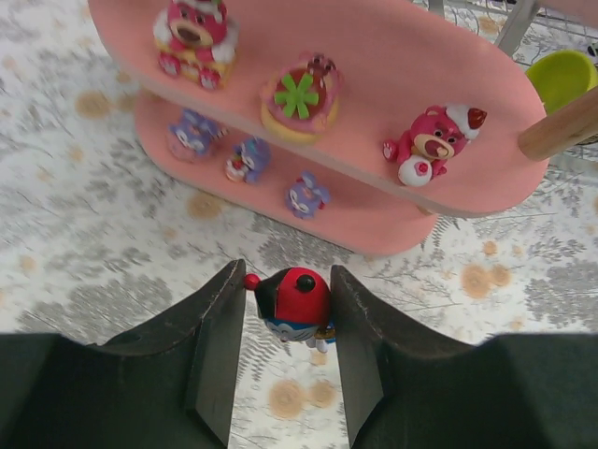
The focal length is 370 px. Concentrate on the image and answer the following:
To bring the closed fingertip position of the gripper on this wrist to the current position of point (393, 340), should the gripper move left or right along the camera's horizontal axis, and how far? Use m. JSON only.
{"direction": "right", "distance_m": 0.022}

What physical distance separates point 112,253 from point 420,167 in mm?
329

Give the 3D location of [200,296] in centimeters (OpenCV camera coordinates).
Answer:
(-2.6, 2.0, 10.5)

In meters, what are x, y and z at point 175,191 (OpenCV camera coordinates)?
(-0.137, -0.043, 0.432)

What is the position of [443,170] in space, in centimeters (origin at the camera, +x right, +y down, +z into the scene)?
(11.0, -4.1, 26.4)

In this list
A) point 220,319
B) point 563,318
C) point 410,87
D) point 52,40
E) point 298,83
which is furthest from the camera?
point 563,318

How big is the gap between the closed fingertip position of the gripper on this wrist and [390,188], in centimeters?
15.8

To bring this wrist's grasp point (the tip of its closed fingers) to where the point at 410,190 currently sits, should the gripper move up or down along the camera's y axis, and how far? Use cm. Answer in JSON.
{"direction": "up", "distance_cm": 4.6}

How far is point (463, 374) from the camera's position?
40 millimetres

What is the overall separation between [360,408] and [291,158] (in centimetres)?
38.2

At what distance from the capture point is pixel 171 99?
10.49 inches

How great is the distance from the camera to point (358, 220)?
440 mm

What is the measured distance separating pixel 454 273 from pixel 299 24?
0.360 metres

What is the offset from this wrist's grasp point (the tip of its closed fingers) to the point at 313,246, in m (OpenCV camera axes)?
(0.028, 0.005, 0.301)

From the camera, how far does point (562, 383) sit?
0.102 feet

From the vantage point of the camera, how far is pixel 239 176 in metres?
0.403

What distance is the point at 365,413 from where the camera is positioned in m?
0.076

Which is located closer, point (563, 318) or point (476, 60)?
point (476, 60)

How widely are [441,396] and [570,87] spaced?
59.1 centimetres

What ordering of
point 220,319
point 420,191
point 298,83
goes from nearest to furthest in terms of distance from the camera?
point 220,319 < point 298,83 < point 420,191

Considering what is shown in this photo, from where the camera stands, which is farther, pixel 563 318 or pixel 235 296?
pixel 563 318

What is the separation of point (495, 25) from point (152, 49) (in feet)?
2.038

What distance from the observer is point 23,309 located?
367 mm

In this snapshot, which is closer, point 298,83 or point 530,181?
point 298,83

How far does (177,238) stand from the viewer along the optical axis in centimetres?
41.8

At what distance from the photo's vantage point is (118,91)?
45.0 centimetres

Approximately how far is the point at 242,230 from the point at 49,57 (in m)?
0.319
